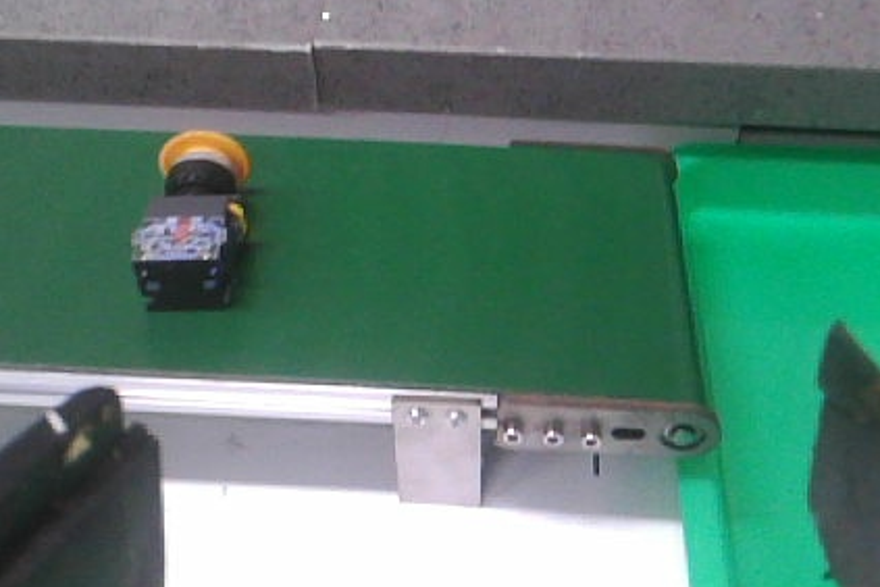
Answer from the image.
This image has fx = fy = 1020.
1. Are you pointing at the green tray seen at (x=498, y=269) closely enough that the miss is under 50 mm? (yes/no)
No.
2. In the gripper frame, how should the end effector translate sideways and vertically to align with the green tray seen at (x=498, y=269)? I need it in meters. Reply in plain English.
Aligning the claw with the green tray seen at (x=498, y=269) in the tool frame takes 0.012 m to the right and 0.118 m down.
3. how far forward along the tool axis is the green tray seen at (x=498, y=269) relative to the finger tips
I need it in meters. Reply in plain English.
Projected onto the approach axis, the distance from the fingertips to the green tray seen at (x=498, y=269) comes to 0.289 m.
